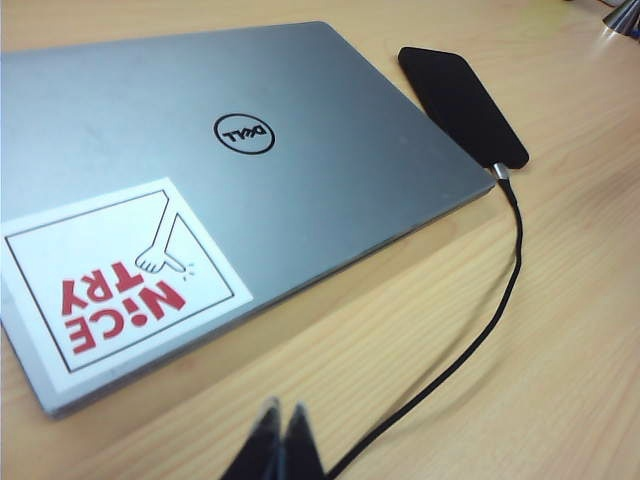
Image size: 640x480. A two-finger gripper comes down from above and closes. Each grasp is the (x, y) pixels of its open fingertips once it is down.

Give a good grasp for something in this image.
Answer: [[416, 365], [450, 406]]

